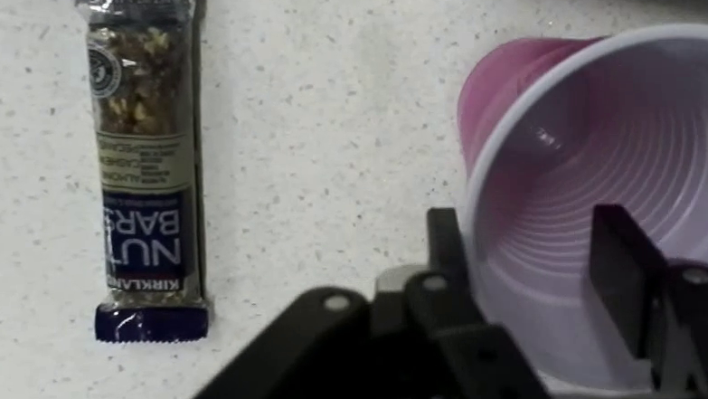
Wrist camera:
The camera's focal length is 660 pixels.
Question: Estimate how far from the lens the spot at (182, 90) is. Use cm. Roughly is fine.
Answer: 25 cm

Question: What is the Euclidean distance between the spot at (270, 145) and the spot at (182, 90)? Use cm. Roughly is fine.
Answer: 4 cm

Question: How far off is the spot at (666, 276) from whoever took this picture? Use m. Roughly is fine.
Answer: 0.12 m

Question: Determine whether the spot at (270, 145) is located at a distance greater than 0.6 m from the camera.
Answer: no

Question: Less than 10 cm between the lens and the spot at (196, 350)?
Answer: no

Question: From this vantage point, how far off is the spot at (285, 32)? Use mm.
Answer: 255 mm

